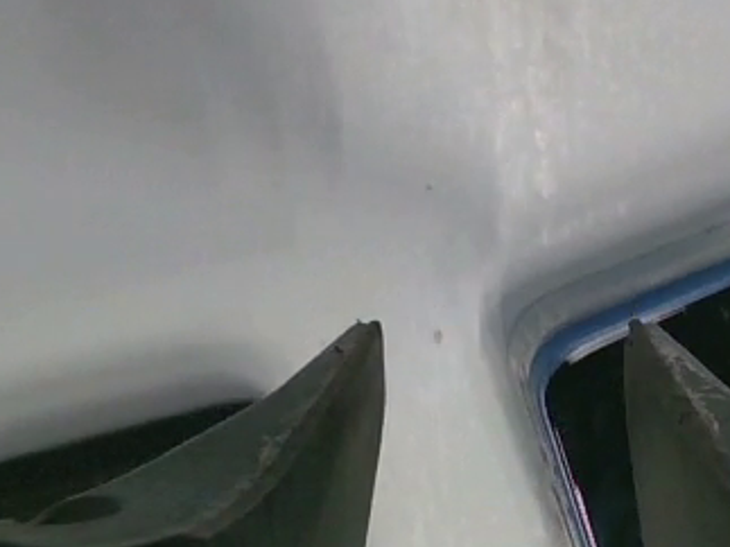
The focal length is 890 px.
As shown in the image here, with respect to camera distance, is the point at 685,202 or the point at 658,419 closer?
the point at 658,419

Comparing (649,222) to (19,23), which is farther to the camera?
(649,222)

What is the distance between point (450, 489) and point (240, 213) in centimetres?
7.8

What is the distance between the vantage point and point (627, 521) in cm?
18.6

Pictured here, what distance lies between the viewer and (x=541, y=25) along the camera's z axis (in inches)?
6.22

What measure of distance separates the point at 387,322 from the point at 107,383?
53mm

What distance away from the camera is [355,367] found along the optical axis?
0.414ft

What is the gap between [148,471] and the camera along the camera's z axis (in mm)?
92

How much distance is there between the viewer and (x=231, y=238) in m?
0.166

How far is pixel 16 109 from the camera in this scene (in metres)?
0.152

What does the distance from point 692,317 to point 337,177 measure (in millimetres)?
74

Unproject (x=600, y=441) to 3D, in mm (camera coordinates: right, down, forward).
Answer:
(47, 34, 175)

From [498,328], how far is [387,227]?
0.033 metres

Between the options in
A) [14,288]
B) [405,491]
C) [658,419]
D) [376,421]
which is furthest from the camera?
[405,491]

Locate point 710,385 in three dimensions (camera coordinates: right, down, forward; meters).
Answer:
(0.044, 0.014, 0.108)

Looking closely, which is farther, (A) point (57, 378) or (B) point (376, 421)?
(A) point (57, 378)

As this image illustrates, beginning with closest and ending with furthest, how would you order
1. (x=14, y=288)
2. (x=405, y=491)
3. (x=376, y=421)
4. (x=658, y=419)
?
1. (x=658, y=419)
2. (x=376, y=421)
3. (x=14, y=288)
4. (x=405, y=491)

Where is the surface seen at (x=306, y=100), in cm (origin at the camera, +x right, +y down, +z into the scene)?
(-1.0, -3.1, 15.8)

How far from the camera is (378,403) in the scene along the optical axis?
144 mm

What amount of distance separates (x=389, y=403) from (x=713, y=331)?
6.8cm

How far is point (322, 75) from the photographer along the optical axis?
0.156 metres

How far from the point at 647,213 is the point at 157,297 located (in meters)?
0.097

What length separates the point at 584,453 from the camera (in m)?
0.175
